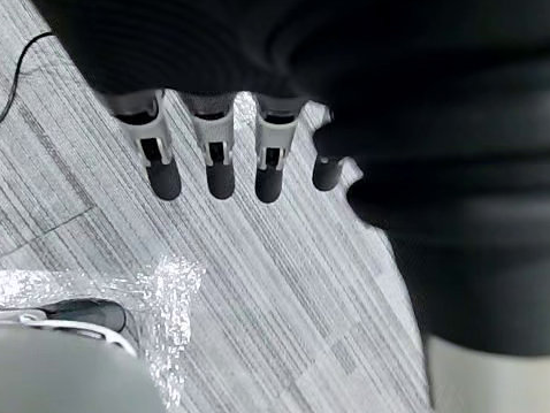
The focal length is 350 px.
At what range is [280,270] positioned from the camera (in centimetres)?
62.7

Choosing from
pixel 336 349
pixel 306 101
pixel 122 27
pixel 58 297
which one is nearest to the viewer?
pixel 122 27

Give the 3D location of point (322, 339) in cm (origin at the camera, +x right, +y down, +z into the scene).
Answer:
(8.8, 25.0, 64.1)

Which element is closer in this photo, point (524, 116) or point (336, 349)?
point (524, 116)

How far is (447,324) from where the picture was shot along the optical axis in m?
0.07

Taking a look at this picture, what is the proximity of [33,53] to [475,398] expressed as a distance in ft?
2.19

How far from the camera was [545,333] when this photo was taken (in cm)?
6.6

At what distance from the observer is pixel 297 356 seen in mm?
622

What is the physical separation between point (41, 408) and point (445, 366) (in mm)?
154

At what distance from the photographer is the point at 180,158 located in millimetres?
588

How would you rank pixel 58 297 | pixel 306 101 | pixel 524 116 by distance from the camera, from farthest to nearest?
1. pixel 58 297
2. pixel 306 101
3. pixel 524 116

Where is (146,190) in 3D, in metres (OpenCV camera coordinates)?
(-0.212, -0.026, 0.563)

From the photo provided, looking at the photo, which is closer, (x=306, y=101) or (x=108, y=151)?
(x=306, y=101)

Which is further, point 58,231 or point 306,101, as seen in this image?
point 58,231

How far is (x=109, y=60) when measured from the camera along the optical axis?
87 millimetres

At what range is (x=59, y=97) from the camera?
0.53 meters

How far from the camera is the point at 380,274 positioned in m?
0.69

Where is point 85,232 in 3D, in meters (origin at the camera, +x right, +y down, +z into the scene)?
(-0.297, 0.042, 0.527)

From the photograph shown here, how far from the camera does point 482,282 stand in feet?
0.22

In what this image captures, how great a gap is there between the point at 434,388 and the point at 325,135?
2.62 inches

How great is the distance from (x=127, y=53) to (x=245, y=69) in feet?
0.10

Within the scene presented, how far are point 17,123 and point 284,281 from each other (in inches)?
19.59

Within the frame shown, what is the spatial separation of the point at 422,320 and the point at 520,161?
4.0 cm
